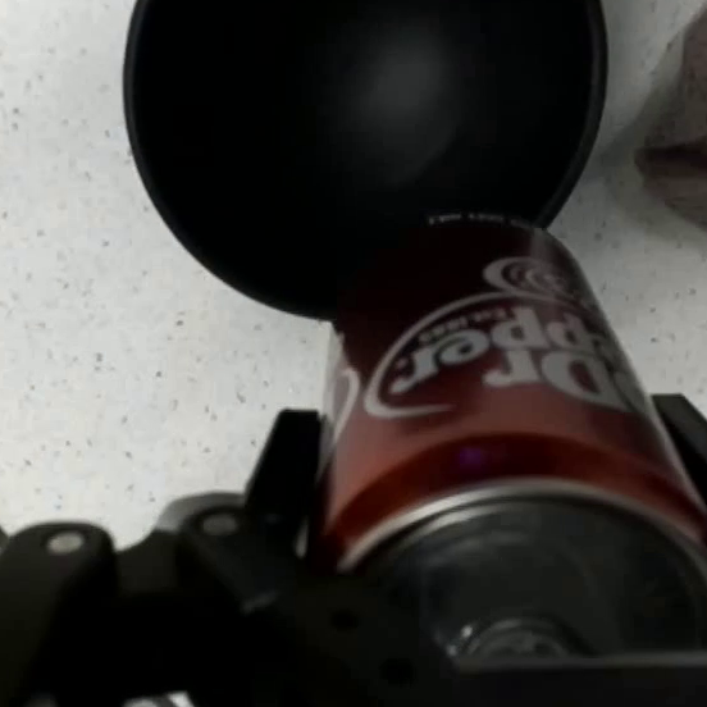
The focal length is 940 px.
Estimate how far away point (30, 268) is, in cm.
31.1
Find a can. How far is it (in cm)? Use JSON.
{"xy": [515, 510], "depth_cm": 12.2}
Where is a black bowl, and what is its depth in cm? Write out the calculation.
Location: (366, 45)
Edges: (126, 108), (601, 108)
Span in the image = 601 - 126 = 475 px
True span ~ 12.6 cm
Depth = focal length * true span / span in the image = 940 * 12.6 / 475 = 24.9 cm
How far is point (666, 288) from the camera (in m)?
0.337
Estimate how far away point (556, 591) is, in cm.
12.4
